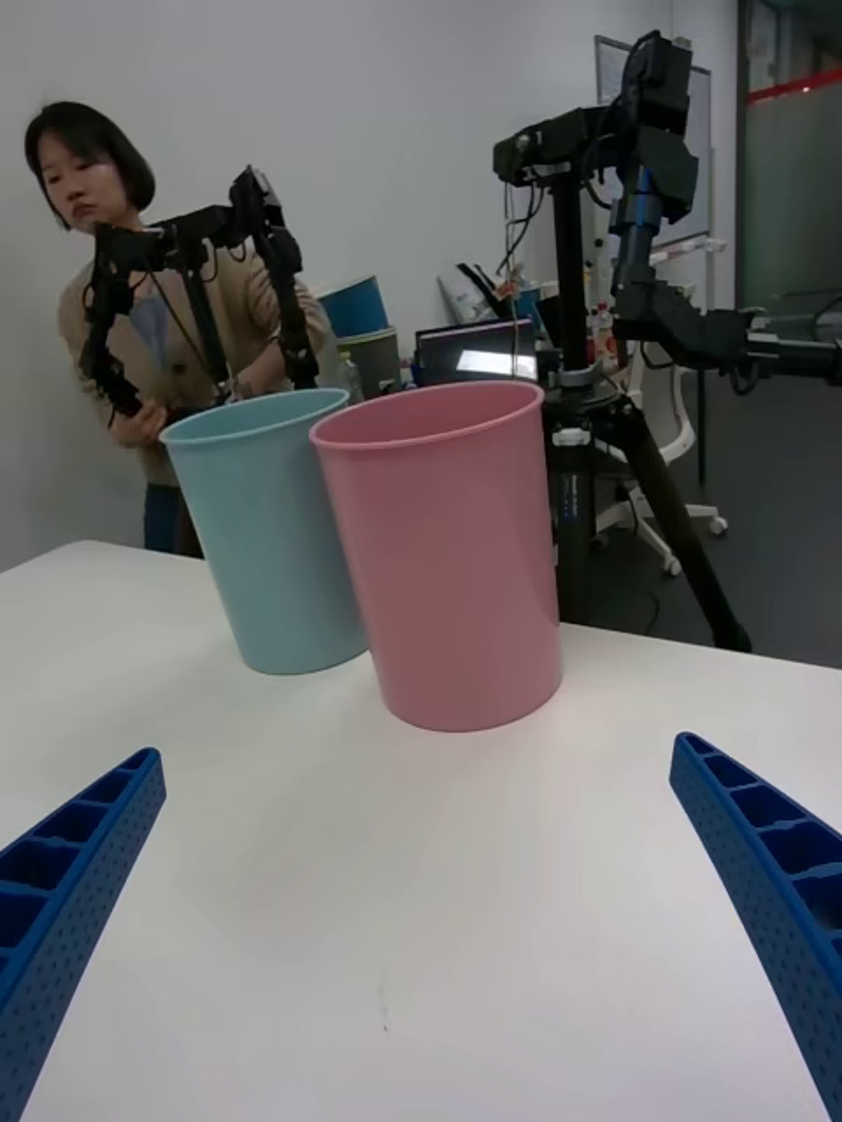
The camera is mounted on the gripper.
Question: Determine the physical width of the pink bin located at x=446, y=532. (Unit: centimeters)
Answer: 14.0

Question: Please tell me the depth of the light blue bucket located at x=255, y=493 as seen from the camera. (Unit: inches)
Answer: 21.3

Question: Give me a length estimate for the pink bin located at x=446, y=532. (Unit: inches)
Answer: 10.6

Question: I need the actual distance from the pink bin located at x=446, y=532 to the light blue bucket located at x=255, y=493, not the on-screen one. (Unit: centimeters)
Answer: 18.3

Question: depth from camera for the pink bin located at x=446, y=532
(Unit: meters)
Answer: 0.434

